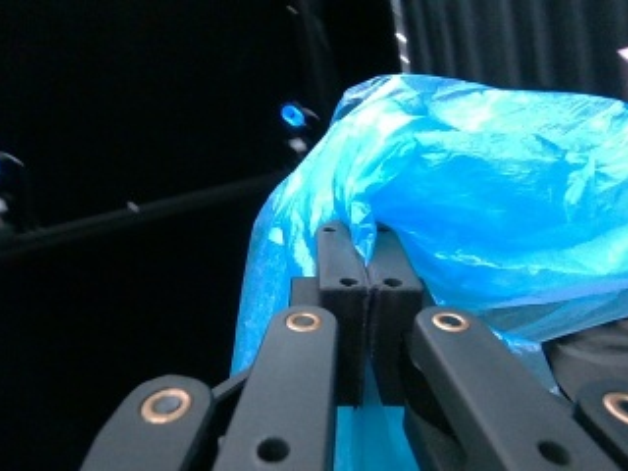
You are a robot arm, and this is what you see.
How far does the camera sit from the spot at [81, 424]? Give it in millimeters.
1129
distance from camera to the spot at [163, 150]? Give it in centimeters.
119.0
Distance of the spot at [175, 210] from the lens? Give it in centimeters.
121.2
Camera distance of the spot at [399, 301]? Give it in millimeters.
81
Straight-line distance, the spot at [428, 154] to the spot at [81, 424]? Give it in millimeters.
1313
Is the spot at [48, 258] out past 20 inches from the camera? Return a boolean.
true
